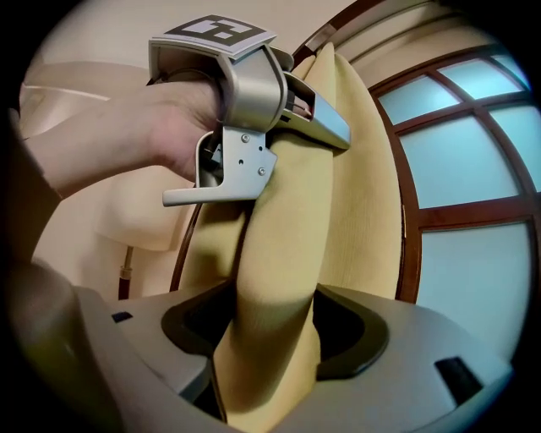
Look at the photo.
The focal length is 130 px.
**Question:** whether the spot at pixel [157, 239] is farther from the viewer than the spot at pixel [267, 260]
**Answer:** Yes.

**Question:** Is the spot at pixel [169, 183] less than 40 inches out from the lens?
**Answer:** Yes.

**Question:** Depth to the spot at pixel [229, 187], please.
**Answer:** 3.2 inches.

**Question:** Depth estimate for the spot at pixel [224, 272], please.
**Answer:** 3.6 inches.

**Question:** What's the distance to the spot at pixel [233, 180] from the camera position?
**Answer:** 3.3 inches.

